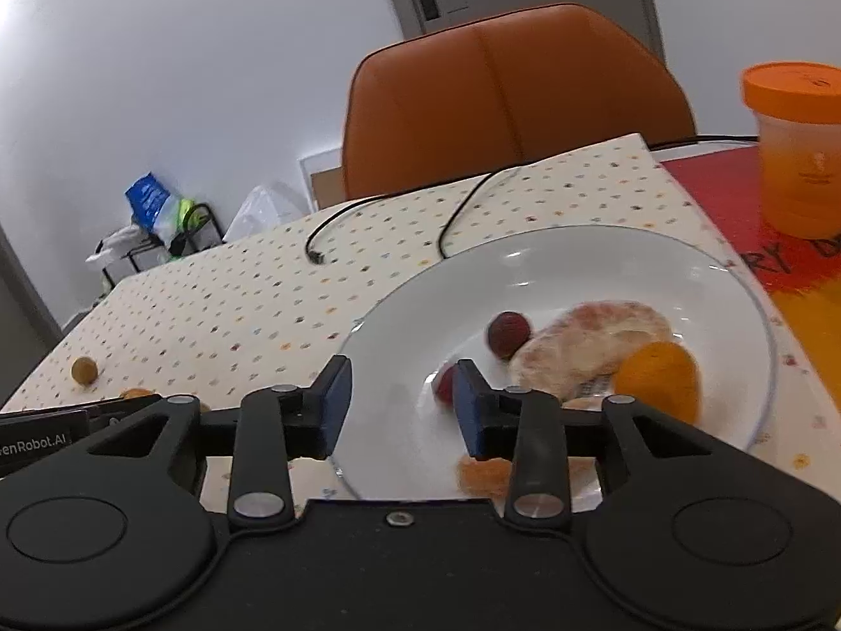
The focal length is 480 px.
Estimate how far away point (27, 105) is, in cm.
181.7
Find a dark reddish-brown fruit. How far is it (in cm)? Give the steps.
Location: (508, 332)
Edge pixels: (491, 349), (524, 316)
Size in pixels = sqrt((524 - 491)^2 + (349 - 316)^2) = 47 px
Physical size ≈ 2.4 cm
Distance from the camera = focal length * physical size / size in pixels = 480 * 2.4 / 47 = 24.5 cm
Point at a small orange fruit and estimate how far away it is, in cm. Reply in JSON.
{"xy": [661, 372], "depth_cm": 15.9}
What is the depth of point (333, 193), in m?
1.774
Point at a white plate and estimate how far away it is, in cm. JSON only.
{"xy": [398, 447], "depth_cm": 20.8}
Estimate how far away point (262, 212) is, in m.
1.696
